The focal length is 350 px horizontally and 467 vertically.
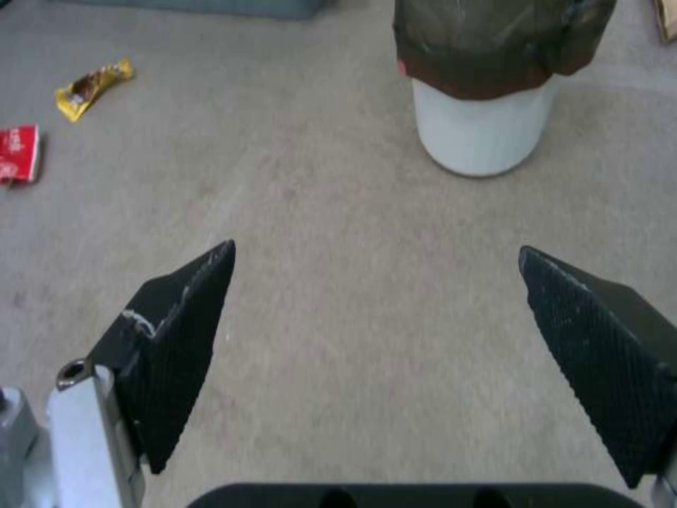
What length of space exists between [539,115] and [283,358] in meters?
0.423

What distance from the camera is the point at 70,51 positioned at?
106.3cm

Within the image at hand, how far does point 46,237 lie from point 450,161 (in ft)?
2.520

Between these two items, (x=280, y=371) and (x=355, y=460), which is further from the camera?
(x=280, y=371)

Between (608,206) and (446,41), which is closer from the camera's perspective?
(446,41)

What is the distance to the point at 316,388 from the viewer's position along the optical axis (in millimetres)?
429

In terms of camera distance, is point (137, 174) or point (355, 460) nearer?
point (355, 460)

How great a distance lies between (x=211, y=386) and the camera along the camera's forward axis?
17.93 inches

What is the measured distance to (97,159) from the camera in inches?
30.03

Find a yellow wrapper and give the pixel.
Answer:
(92, 83)

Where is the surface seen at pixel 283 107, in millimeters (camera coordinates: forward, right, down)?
(709, -112, -234)

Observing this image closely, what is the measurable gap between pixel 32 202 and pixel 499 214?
0.927 meters

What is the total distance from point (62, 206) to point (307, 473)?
26.90 inches

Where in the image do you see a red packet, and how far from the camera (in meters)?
(17, 151), 0.785 meters

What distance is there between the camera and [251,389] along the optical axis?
1.459 ft

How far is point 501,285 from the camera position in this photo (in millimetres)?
442

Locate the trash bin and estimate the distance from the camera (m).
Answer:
(487, 92), 0.411 m

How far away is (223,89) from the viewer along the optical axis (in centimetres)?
79.1

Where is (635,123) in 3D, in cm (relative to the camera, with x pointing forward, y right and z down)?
(51.2, 44.5, -15.3)

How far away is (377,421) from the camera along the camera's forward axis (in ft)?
1.301
